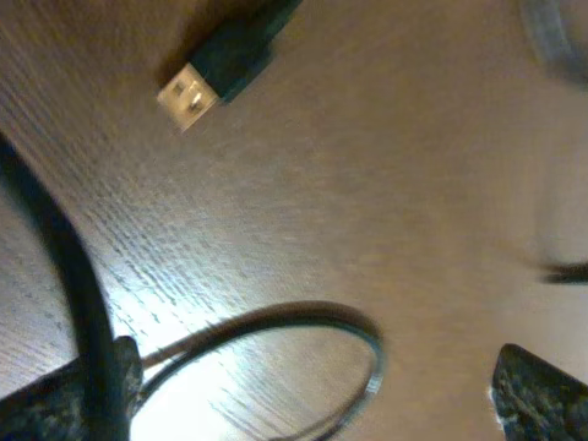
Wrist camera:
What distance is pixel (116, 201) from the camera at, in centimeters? 12.5
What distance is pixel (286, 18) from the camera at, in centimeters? 11.0
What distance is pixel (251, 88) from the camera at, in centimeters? 11.8
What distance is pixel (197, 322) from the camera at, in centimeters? 16.3
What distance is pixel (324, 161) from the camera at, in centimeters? 13.9
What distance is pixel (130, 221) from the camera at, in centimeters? 13.0
